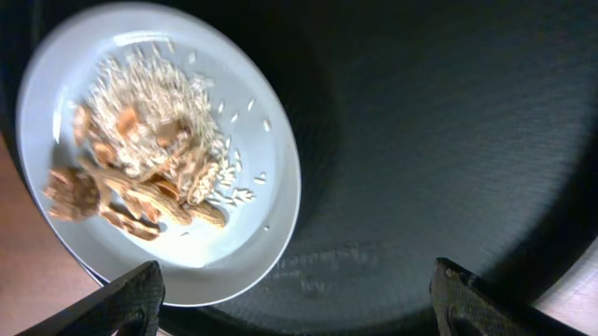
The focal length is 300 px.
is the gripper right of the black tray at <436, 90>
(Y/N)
N

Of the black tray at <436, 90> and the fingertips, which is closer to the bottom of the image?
the fingertips

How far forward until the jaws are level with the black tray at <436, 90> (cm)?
roughly 9 cm

